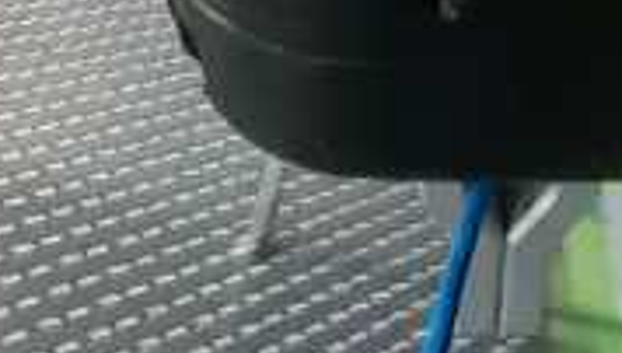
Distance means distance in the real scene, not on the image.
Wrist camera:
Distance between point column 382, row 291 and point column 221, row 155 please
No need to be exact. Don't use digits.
One hundred sixteen millimetres.
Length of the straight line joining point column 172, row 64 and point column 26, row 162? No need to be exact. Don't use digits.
One hundred twenty-six millimetres.
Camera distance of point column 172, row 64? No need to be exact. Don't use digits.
Six hundred thirteen millimetres.
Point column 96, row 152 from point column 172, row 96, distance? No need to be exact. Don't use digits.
Seventy-one millimetres.
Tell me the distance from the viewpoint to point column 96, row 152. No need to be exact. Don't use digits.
Five hundred thirty-five millimetres.
